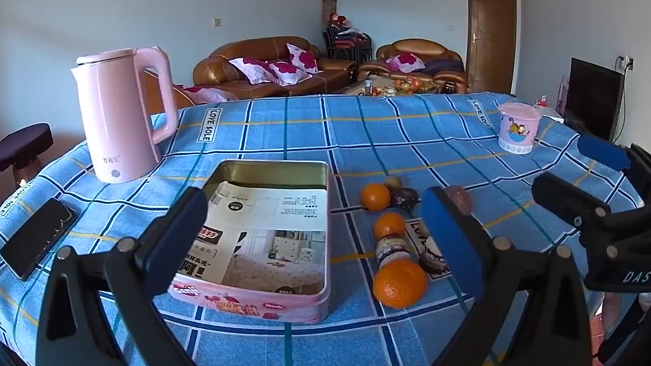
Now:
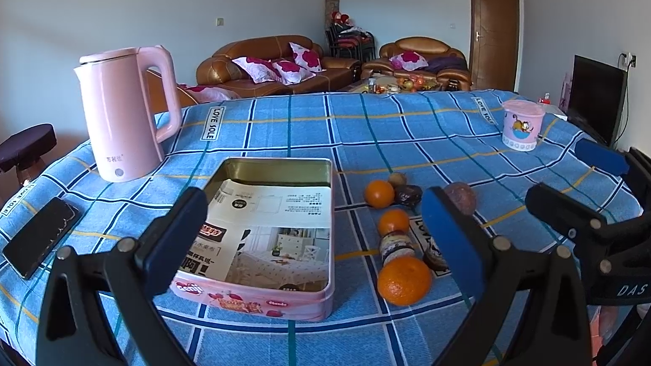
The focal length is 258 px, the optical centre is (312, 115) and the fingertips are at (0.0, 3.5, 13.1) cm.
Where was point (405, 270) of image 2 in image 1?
[401, 273]
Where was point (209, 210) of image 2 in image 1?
[208, 211]
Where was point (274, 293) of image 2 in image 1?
[271, 296]
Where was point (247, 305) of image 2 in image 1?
[243, 307]
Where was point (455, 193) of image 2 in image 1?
[452, 196]
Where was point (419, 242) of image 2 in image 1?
[415, 245]
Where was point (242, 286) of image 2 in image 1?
[238, 289]
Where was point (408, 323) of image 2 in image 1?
[403, 325]
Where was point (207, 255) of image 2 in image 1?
[203, 258]
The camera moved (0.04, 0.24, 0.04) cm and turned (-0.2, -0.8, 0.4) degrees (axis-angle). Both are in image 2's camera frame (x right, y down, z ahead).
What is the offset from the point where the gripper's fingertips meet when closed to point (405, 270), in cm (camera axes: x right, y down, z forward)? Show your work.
Match in image 1: (401, 273)
Lens distortion: too large to triangulate
Depth by eye: about 17.0 cm
Right of the camera: about 7.4 cm
Down from the camera: about 12.4 cm
Offset = (right, down, depth) - fingertips = (7.4, 12.4, 17.0) - (0.0, 3.5, 13.1) = (7.4, 8.9, 3.9) cm
Between the fingers? no
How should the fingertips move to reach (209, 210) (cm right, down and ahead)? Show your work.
Match in image 1: (208, 211)
Lens distortion: too large to triangulate
Depth by eye: about 28.1 cm
Right of the camera: about -12.5 cm
Down from the camera: about 11.6 cm
Offset = (right, down, depth) - fingertips = (-12.5, 11.6, 28.1) - (0.0, 3.5, 13.1) = (-12.5, 8.1, 15.0) cm
Between the fingers? no
